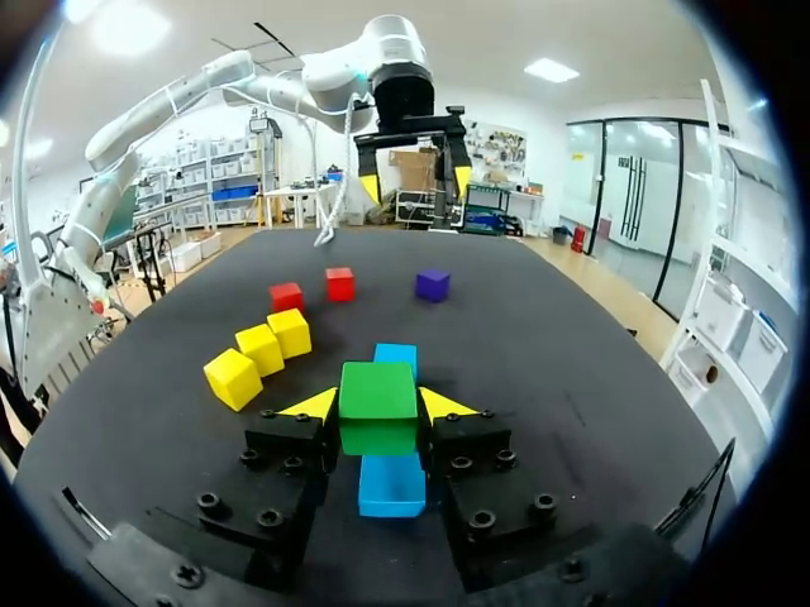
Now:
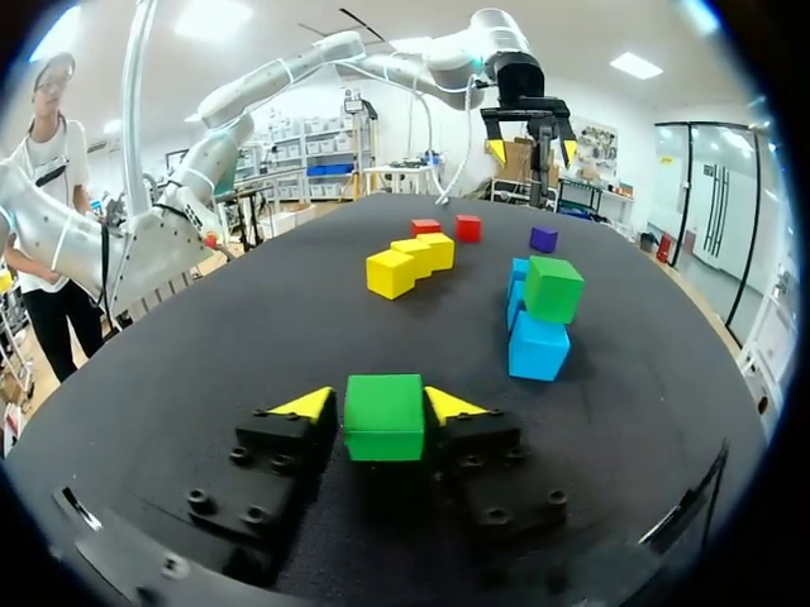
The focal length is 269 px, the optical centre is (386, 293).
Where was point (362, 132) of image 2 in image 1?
[266, 151]
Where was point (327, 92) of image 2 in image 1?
[232, 111]
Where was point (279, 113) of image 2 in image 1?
[187, 134]
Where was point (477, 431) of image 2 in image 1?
on the gripper
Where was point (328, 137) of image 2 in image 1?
[233, 158]
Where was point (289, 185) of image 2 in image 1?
[195, 211]
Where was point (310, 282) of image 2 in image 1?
[166, 386]
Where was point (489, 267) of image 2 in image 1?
[359, 342]
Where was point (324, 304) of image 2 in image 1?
[176, 420]
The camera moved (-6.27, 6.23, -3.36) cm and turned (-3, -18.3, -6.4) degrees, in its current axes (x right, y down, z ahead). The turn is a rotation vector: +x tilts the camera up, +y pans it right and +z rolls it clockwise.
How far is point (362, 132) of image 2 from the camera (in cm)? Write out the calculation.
Match in image 1: (266, 151)
Lens distortion: too large to triangulate
Estimated depth ≈ 388.3 cm
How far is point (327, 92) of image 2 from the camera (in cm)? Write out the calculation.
Match in image 1: (232, 111)
Lens distortion: too large to triangulate
Estimated depth ≈ 372.2 cm
